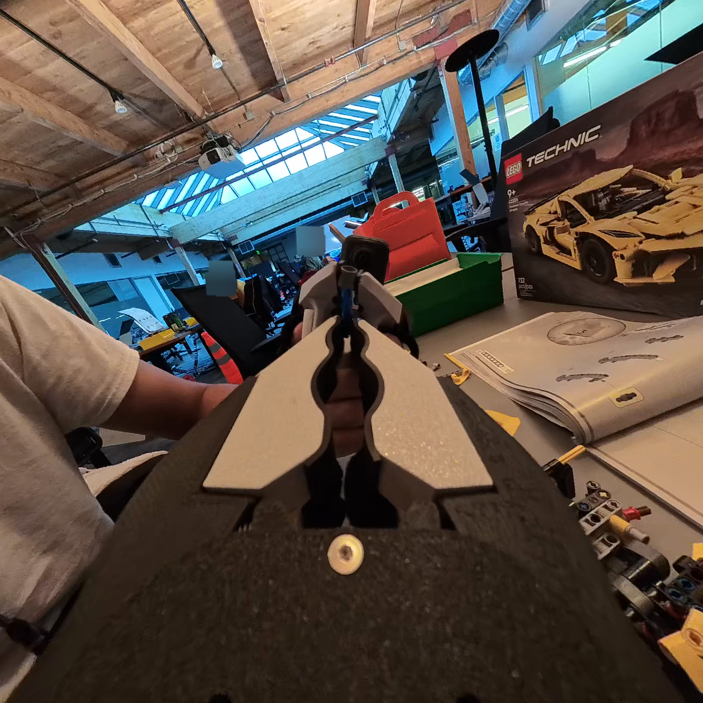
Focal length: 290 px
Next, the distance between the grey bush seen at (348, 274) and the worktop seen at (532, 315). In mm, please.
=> 503 millimetres
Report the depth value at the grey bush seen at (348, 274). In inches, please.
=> 5.0 inches
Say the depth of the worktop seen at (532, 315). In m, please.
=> 0.516 metres
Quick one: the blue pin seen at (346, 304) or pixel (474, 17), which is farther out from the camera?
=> pixel (474, 17)
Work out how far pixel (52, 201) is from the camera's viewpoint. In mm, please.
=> 4318 millimetres
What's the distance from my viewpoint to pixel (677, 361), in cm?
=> 24.9 centimetres
